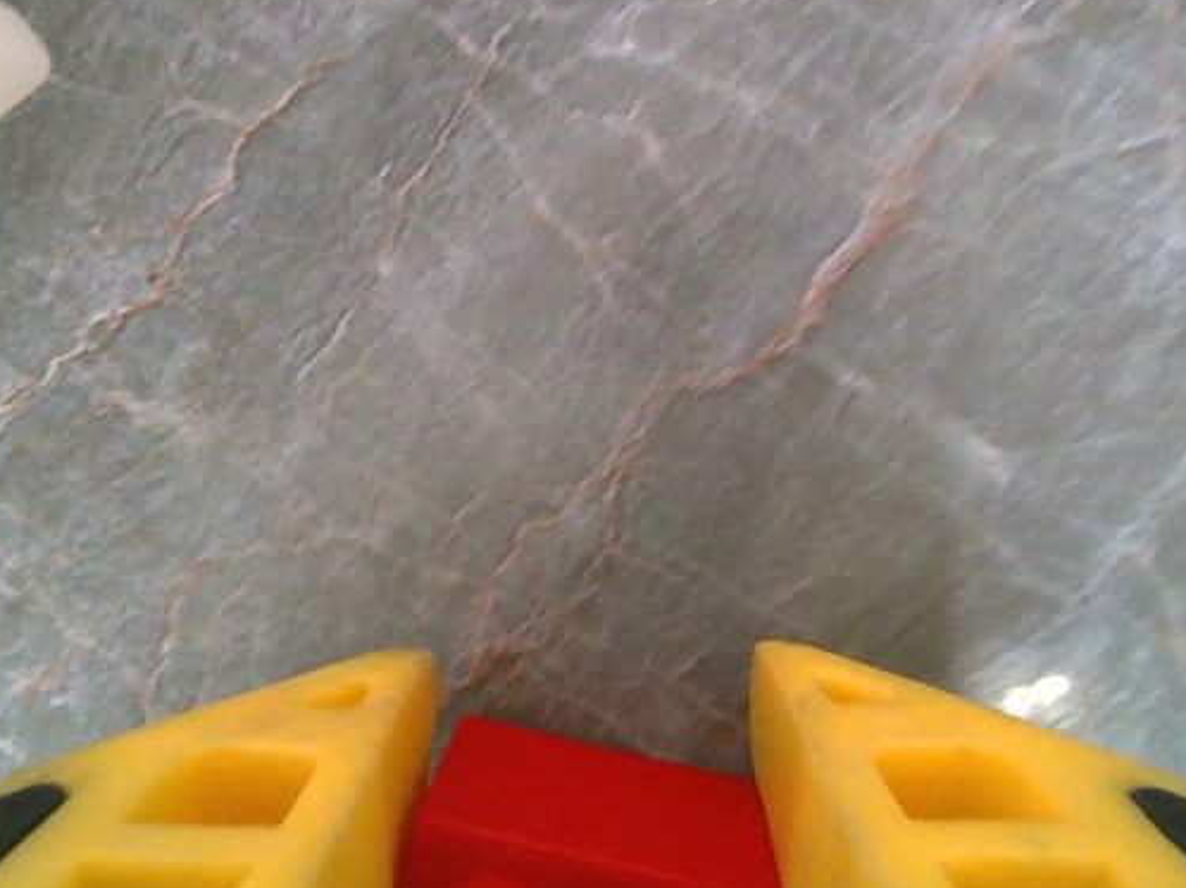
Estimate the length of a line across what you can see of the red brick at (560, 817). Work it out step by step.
True size ≈ 3.2 cm
Opposite edges: (415, 817), (763, 817)
Size in the image = 763 − 415 = 348 px
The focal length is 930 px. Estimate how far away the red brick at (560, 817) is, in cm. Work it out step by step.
Distance = focal length × true size / size in the image = 930 × 3.2 / 348 = 8.6 cm
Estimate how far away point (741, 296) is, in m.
0.093
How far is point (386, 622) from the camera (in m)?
0.100
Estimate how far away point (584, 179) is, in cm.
9.5
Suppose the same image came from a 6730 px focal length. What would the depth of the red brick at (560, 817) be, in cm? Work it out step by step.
Distance = focal length × true size / size in the image = 6730 × 3.2 / 348 = 61.9 cm
